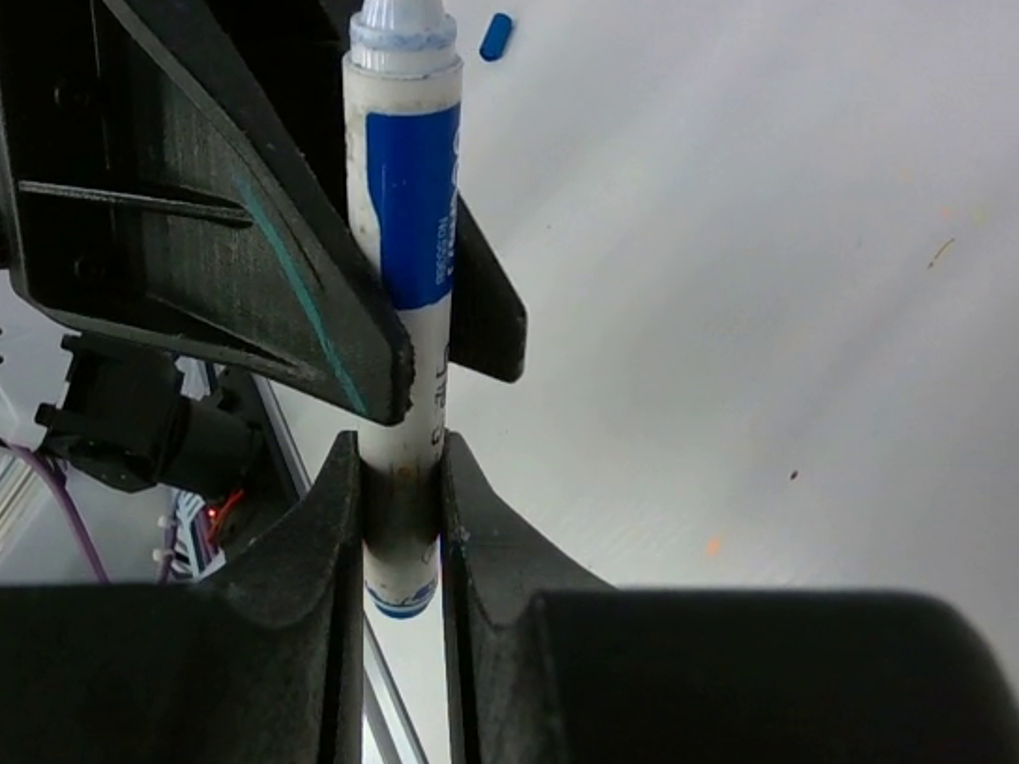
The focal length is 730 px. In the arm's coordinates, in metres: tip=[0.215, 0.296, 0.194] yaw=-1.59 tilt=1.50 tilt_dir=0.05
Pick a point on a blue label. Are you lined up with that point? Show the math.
Blue label: at (409, 146)
Going straight down, the gripper lands at: (406, 452)
Gap right in the image ≈ 0.052 m
Gap up in the image ≈ 0.003 m
Image right, in the arm's axes = (cos(yaw), sin(yaw)) = (cos(-1.59), sin(-1.59)) = (-0.019, -1.000)
Image up, in the arm's axes = (-sin(yaw), cos(yaw)) = (1.000, -0.019)
Move = gap right × image right + gap up × image up = 0.052 × (-0.019, -1.000) + 0.003 × (1.000, -0.019) = (0.002, -0.052) m
Goal = tip + move = (0.215, 0.296) + (0.002, -0.052) = (0.217, 0.244) m
Distance to move = √(0.002² + (-0.052)²) = 0.052 m
Lined up (within 0.02 m)? 0.052 ≥ 0.02, so no
